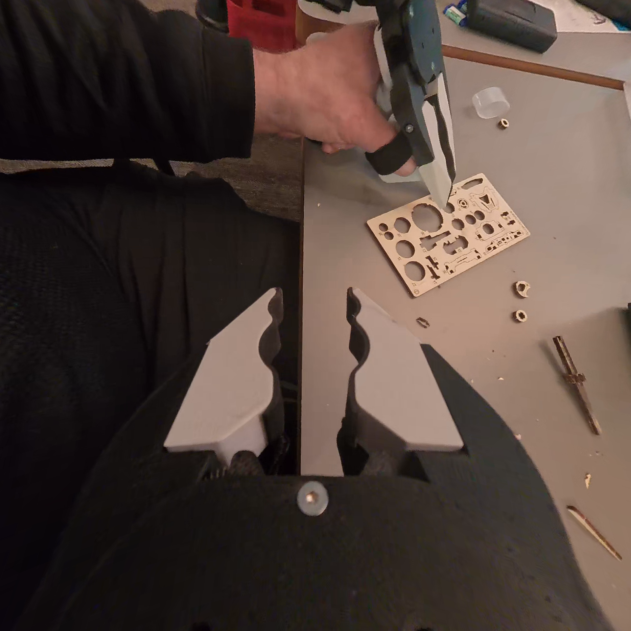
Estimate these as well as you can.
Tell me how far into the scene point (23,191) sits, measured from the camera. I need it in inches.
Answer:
7.7 in
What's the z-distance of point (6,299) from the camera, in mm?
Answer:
123 mm
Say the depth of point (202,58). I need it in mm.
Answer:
194 mm
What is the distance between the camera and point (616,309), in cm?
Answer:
28.5 cm
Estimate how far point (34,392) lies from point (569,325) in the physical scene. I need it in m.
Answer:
0.416 m
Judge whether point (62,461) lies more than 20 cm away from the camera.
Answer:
no
